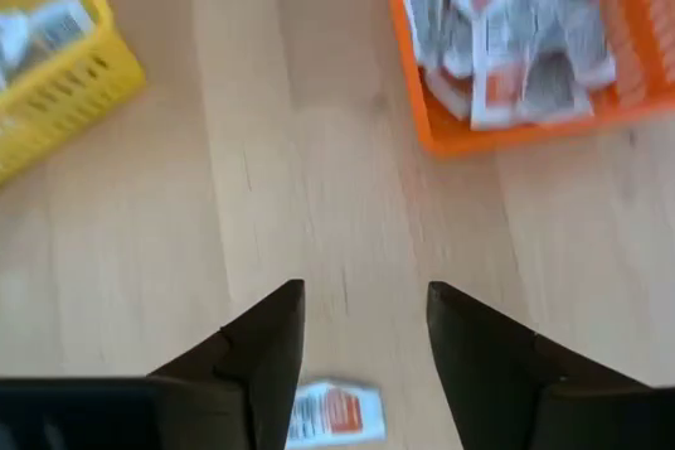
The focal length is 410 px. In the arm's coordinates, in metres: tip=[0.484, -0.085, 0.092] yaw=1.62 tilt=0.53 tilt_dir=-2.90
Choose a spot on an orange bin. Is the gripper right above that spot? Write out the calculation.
Orange bin: at (668, 33)
Spot straight below the gripper: (373, 301)
Offset right in the image ≈ 0.128 m
Offset up in the image ≈ 0.112 m
Image right, in the arm's axes = (cos(yaw), sin(yaw)) = (cos(1.62), sin(1.62)) = (-0.049, 0.999)
Image up, in the arm's axes = (-sin(yaw), cos(yaw)) = (-0.999, -0.049)
Move = offset right × image right + offset up × image up = 0.128 × (-0.049, 0.999) + 0.112 × (-0.999, -0.049) = (-0.118, 0.122) m
New position = tip + move = (0.484, -0.085) + (-0.118, 0.122) = (0.366, 0.037) m
Distance to move = √((-0.118)² + 0.122²) = 0.170 m
Lined up (within 0.02 m)? 0.170 ≥ 0.02, so no
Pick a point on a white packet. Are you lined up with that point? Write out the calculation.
White packet: at (336, 414)
Spot straight below the gripper: (373, 301)
Offset right in the image ≈ -0.019 m
Offset up in the image ≈ -0.052 m
Image right, in the arm's axes = (cos(yaw), sin(yaw)) = (cos(1.62), sin(1.62)) = (-0.049, 0.999)
Image up, in the arm's axes = (-sin(yaw), cos(yaw)) = (-0.999, -0.049)
Move = offset right × image right + offset up × image up = -0.019 × (-0.049, 0.999) + (-0.052) × (-0.999, -0.049) = (0.053, -0.016) m
New position = tip + move = (0.484, -0.085) + (0.053, -0.016) = (0.537, -0.101) m
Distance to move = √(0.053² + (-0.016)²) = 0.055 m
Lined up (within 0.02 m)? 0.055 ≥ 0.02, so no
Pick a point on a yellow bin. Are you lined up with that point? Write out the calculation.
Yellow bin: at (66, 93)
Spot straight below the gripper: (373, 301)
Offset right in the image ≈ -0.136 m
Offset up in the image ≈ 0.093 m
Image right, in the arm's axes = (cos(yaw), sin(yaw)) = (cos(1.62), sin(1.62)) = (-0.049, 0.999)
Image up, in the arm's axes = (-sin(yaw), cos(yaw)) = (-0.999, -0.049)
Move = offset right × image right + offset up × image up = -0.136 × (-0.049, 0.999) + 0.093 × (-0.999, -0.049) = (-0.086, -0.140) m
New position = tip + move = (0.484, -0.085) + (-0.086, -0.140) = (0.398, -0.225) m
Distance to move = √((-0.086)² + (-0.140)²) = 0.164 m
Lined up (within 0.02 m)? 0.164 ≥ 0.02, so no
